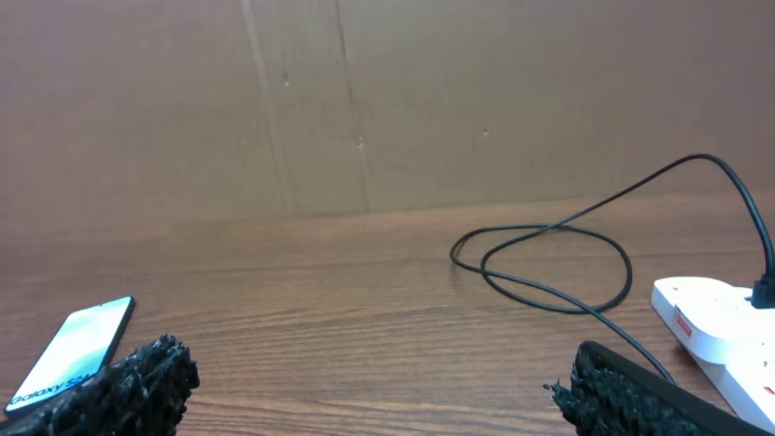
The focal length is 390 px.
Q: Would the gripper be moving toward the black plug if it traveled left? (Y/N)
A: N
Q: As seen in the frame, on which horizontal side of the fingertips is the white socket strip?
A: right
